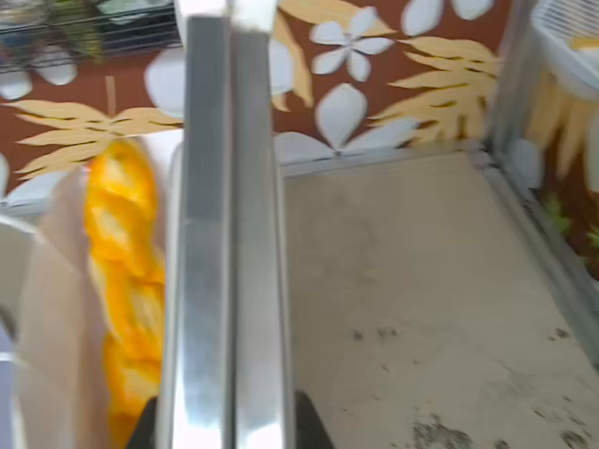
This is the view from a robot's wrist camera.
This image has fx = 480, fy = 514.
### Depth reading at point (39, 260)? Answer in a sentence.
Point (39, 260) has a depth from the camera of 27.1 cm.

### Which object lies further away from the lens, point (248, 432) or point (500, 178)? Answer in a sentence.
Measured from the camera, the farther of point (248, 432) and point (500, 178) is point (500, 178).

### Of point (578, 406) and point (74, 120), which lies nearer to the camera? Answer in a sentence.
Out of point (578, 406) and point (74, 120), closest to the camera is point (578, 406).

